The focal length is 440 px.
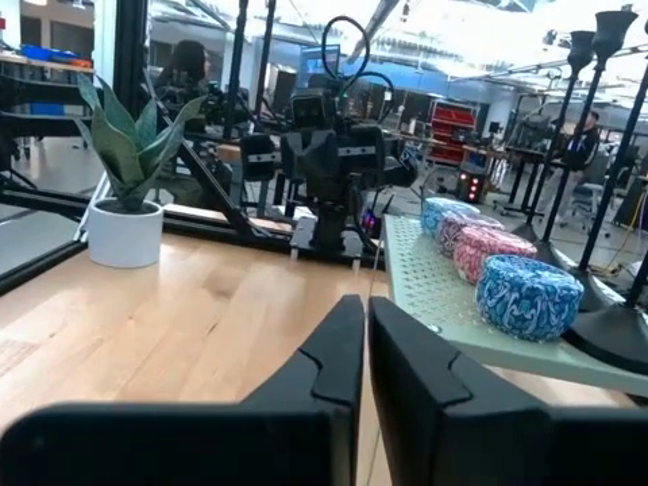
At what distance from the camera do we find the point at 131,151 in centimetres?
54.3

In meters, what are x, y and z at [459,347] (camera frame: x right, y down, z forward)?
(0.080, 0.061, 0.258)

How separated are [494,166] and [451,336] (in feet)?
15.395

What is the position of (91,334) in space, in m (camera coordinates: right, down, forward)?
(-0.231, 0.090, 0.436)

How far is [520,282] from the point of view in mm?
264

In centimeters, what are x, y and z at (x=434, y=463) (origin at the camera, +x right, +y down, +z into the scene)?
(1.5, 2.9, 5.8)

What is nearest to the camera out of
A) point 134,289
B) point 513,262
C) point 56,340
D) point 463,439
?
point 463,439

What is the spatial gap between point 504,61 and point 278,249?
166.01 inches

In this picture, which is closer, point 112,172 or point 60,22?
point 112,172

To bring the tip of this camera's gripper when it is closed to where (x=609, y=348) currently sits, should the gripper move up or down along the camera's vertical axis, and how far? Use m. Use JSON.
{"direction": "down", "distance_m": 0.046}

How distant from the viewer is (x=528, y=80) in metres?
4.251

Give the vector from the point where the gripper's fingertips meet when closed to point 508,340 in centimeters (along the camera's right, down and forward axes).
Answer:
(10.1, 4.2, 15.8)

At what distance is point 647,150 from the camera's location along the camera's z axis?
429.1 centimetres

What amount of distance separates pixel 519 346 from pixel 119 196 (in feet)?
1.747

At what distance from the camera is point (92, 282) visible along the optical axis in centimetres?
54.0

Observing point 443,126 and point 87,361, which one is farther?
point 443,126

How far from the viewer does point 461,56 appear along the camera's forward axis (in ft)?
13.575

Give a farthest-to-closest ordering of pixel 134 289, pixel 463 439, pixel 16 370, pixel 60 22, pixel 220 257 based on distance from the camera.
pixel 60 22, pixel 220 257, pixel 134 289, pixel 16 370, pixel 463 439

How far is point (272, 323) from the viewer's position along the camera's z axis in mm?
520

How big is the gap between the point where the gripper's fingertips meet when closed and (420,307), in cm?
19.5

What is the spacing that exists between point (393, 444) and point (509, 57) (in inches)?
187.88

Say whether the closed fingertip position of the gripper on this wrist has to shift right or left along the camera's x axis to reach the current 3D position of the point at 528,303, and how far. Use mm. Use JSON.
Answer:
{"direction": "right", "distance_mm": 111}

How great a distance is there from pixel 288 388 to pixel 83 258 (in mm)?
632

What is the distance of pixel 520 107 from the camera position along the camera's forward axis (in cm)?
439.5

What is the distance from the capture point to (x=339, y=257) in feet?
2.462

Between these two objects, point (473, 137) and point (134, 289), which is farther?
point (473, 137)

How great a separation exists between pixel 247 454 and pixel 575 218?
6499mm
